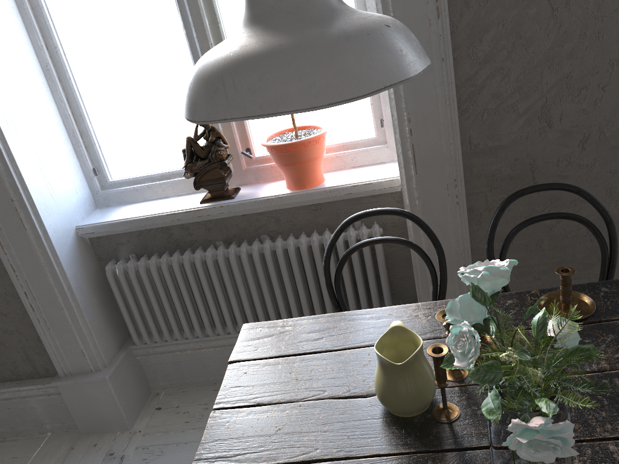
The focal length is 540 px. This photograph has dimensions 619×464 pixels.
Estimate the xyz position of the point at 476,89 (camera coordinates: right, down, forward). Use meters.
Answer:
(0.46, -0.45, 1.71)

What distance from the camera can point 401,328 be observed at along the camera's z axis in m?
1.18

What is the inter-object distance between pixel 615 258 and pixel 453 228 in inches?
20.1

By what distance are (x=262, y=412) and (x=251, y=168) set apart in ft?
4.08

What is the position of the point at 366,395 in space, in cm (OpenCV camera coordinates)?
(8, 38, 124)

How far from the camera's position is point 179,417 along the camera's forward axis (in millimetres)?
2391

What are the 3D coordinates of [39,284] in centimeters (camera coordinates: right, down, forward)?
(-115, 21, 211)

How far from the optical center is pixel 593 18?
1.60 m

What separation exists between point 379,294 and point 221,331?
703mm

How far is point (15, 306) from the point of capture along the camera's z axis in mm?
2199

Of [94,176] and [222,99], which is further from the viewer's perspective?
[94,176]

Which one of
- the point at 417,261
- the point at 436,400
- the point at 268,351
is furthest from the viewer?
the point at 417,261

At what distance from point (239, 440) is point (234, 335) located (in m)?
1.18

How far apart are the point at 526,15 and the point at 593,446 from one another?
1.22m

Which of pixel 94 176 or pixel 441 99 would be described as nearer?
pixel 441 99

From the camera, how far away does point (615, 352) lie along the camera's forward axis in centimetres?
121

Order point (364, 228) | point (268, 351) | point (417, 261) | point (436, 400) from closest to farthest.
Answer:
point (436, 400)
point (268, 351)
point (417, 261)
point (364, 228)

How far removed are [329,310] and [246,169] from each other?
69cm

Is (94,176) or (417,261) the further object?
(94,176)

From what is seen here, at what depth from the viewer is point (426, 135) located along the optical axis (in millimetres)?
1750

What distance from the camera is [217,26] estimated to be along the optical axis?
2.06m

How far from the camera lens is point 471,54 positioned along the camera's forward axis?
1663 mm

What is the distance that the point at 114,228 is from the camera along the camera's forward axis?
7.20 feet
